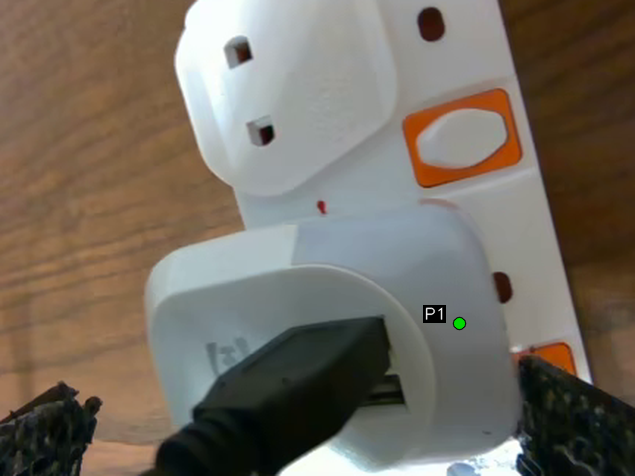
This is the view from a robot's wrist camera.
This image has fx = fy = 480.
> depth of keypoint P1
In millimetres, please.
around 70 millimeters
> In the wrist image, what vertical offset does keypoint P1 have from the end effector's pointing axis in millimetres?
31 millimeters up
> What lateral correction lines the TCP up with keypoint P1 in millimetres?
27 millimeters to the right
